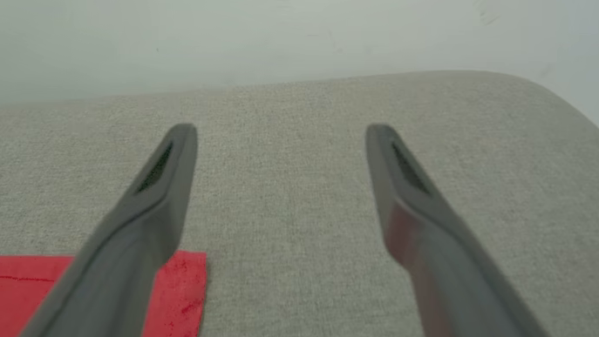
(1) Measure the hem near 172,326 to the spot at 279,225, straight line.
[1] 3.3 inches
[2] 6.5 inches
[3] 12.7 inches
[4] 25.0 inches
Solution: 1
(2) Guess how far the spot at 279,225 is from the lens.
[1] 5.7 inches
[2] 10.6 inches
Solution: 2
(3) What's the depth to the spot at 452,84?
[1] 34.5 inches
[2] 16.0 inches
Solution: 2
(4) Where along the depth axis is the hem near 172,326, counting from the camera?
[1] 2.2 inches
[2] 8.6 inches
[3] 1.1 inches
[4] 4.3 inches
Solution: 2
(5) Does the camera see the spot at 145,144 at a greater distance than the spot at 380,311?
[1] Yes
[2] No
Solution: 1
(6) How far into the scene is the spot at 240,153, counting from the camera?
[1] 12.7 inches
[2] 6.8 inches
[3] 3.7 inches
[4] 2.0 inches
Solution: 1
